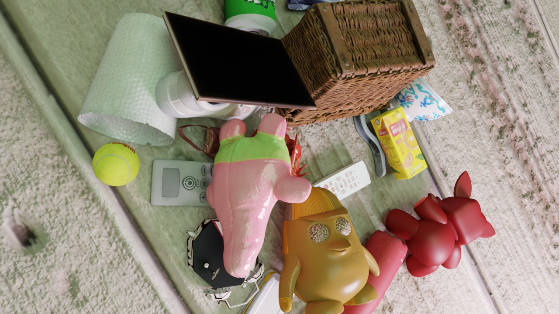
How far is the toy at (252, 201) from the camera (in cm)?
58.8
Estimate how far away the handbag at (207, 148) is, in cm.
63.2
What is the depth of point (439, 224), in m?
0.749
